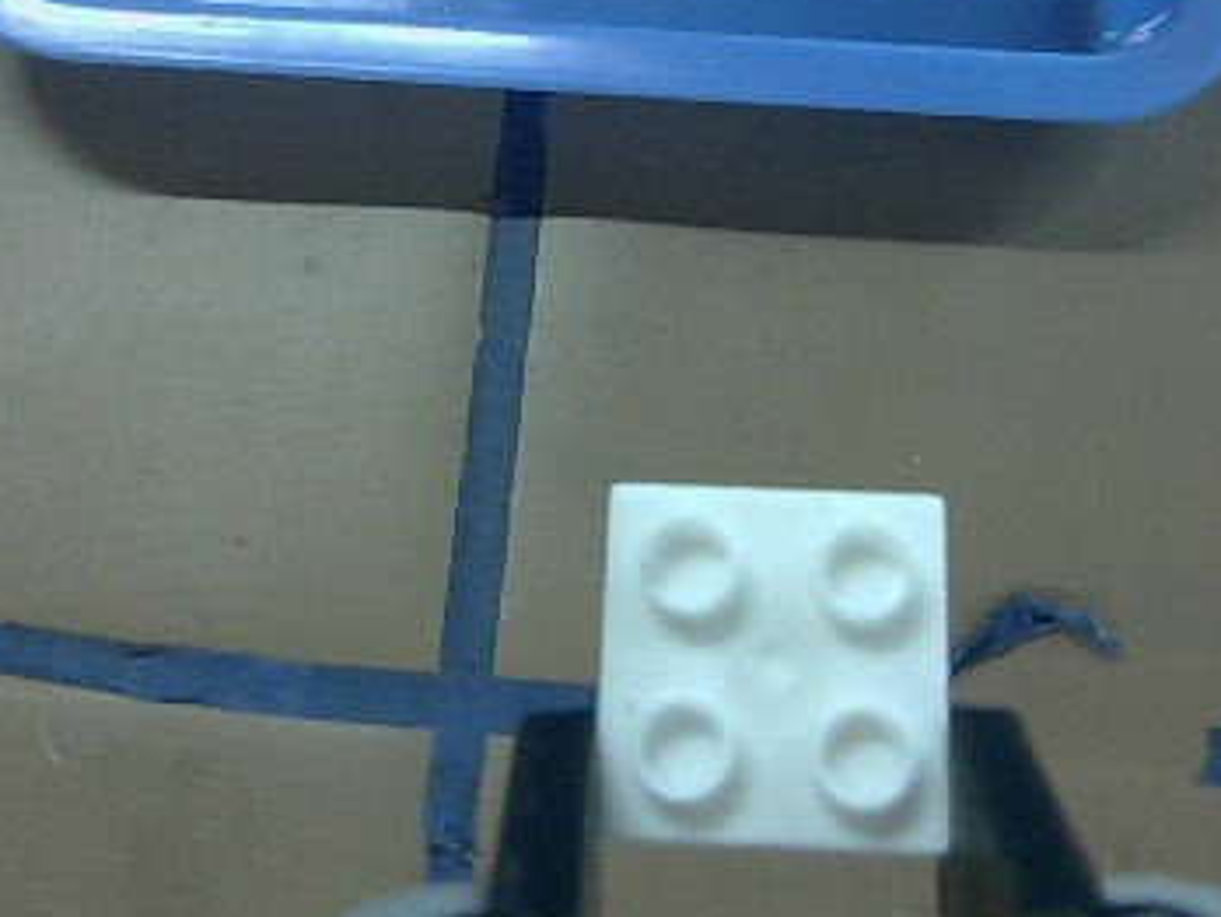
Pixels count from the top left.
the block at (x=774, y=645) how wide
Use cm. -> About 3.1 centimetres.
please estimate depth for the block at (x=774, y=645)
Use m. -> Depth: 0.146 metres.
